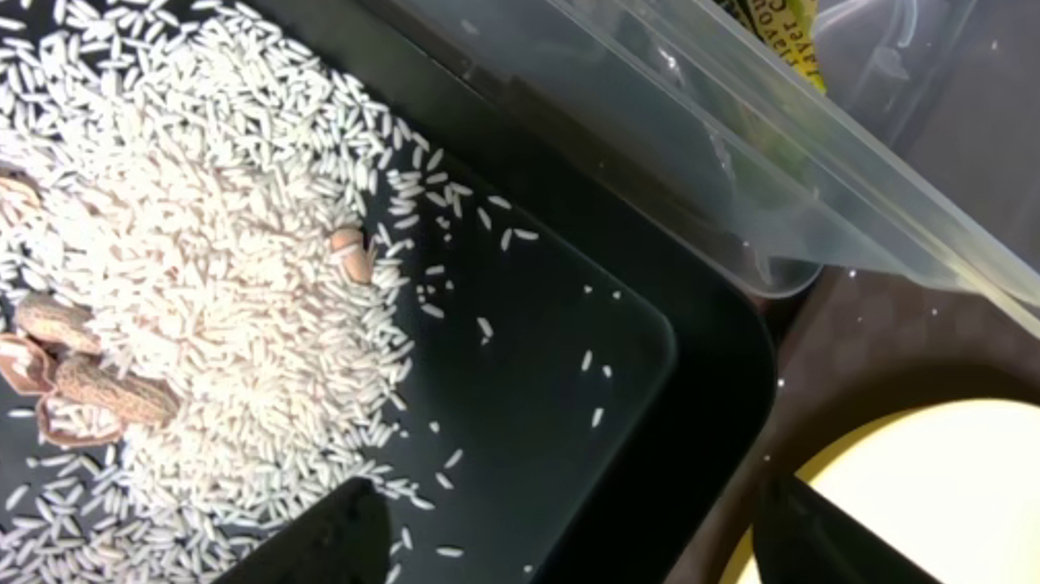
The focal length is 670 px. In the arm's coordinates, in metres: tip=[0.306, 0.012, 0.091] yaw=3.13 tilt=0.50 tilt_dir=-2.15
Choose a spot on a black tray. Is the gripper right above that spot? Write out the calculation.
Black tray: at (580, 500)
Going straight down, the gripper lands at: (461, 378)
Offset right in the picture ≈ 0.036 m
Offset up in the picture ≈ -0.040 m
Picture right, in the arm's axes = (cos(yaw), sin(yaw)) = (cos(3.13), sin(3.13)) = (-1.000, 0.012)
Picture up, in the arm's axes = (-sin(yaw), cos(yaw)) = (-0.012, -1.000)
Move = offset right × picture right + offset up × picture up = 0.036 × (-1.000, 0.012) + (-0.040) × (-0.012, -1.000) = (-0.036, 0.040) m
Target = tip + move = (0.306, 0.012) + (-0.036, 0.040) = (0.270, 0.052) m
Length of the move = √((-0.036)² + 0.040²) = 0.054 m
Lined up (within 0.02 m)? 0.054 ≥ 0.02, so no
